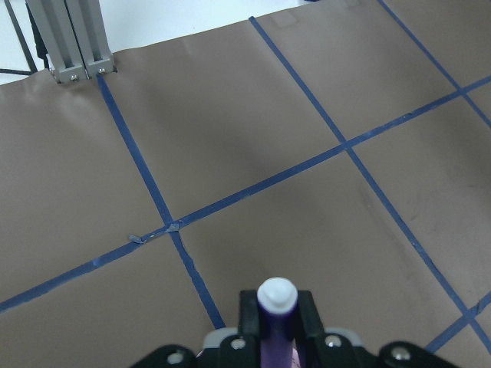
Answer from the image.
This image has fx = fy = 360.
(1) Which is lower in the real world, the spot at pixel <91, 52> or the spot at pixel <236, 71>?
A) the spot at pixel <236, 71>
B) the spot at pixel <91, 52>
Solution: A)
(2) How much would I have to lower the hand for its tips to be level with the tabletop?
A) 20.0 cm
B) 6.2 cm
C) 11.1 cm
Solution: A)
